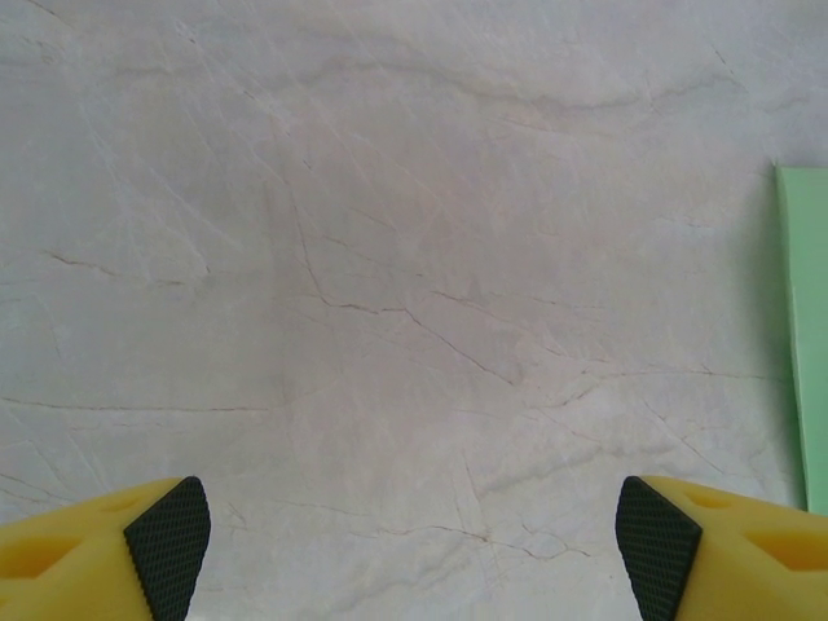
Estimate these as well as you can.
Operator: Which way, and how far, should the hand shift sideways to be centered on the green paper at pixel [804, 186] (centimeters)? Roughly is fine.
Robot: It comes to 24 centimeters right.
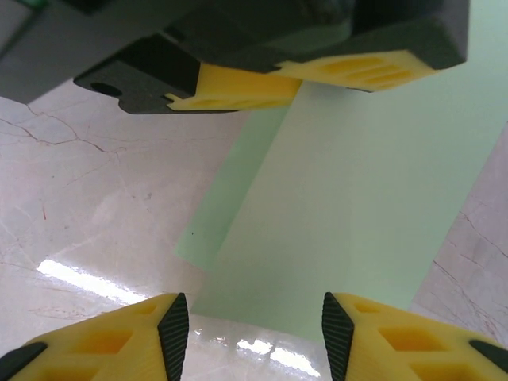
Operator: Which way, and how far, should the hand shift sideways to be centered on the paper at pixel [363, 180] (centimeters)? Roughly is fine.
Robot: It comes to 5 centimeters right.
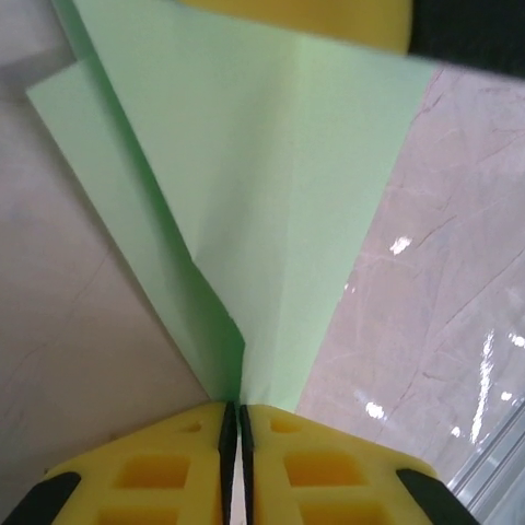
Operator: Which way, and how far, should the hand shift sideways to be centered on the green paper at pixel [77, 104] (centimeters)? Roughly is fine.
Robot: It comes to 2 centimeters left.
